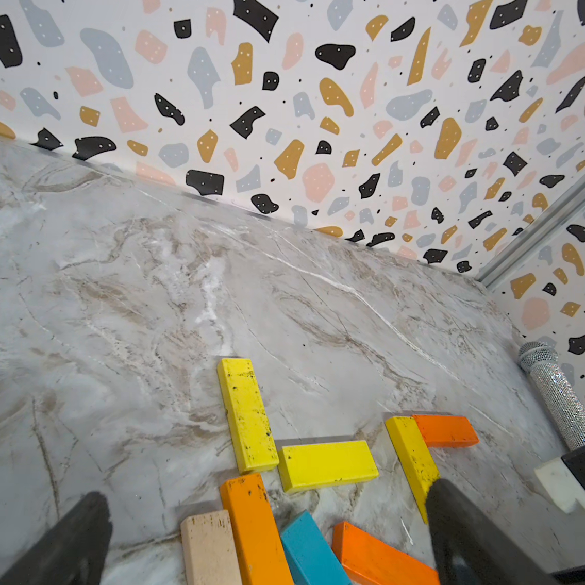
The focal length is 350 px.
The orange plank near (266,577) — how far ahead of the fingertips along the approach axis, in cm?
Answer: about 5.9 centimetres
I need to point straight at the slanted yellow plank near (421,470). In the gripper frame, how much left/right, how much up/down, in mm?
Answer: 153 millimetres right, 181 millimetres down
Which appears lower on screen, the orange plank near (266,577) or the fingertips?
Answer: the orange plank near (266,577)
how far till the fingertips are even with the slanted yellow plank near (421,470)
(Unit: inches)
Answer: about 6.3 inches
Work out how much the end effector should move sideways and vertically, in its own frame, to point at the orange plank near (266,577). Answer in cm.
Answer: 0.7 centimetres right, 14.5 centimetres down
